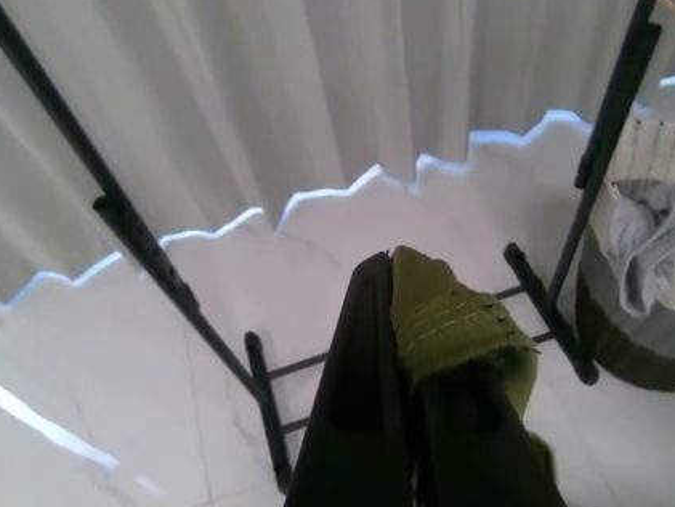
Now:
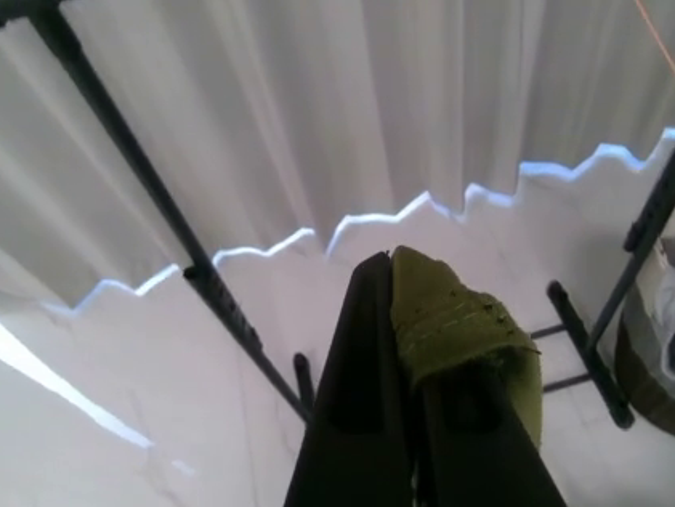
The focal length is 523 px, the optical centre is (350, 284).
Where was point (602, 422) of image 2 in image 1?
[567, 380]
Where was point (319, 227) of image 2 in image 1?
[268, 204]
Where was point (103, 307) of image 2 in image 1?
[40, 301]
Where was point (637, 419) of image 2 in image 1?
[602, 373]
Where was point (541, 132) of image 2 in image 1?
[488, 98]
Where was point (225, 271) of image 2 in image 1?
[171, 254]
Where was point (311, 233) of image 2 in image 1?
[260, 212]
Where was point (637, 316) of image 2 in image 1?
[593, 260]
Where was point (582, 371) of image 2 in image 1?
[544, 330]
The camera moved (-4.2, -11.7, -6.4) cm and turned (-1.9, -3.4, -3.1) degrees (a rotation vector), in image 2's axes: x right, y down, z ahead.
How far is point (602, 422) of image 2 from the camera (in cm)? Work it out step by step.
Match in image 1: (567, 380)
Lens distortion: small
Without the rotation = (567, 380) rotated by (1.9, 3.4, 3.1) degrees = (598, 377)
Parallax in y = 377 - 422 = -45 px
Pixels from centre = 377 - 284 = 93 px
Depth = (focal length * move down - pixels from centre * move ahead) / parallax = (523 * (-11.7) - 93 * (-6.4)) / (-45) = (-6119.1 - (-595.2)) / (-45) = -5523.9 / (-45) = 122.8 cm
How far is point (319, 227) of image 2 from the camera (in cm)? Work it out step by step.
Match in image 1: (268, 204)
Lens distortion: small
Without the rotation = (268, 204) rotated by (1.9, 3.4, 3.1) degrees = (304, 183)
Parallax in y = 183 - 227 = -44 px
Pixels from centre = 183 - 284 = -101 px
Depth = (focal length * move down - pixels from centre * move ahead) / parallax = (523 * (-11.7) - (-101) * (-6.4)) / (-44) = (-6119.1 - 646.4) / (-44) = -6765.5 / (-44) = 153.8 cm
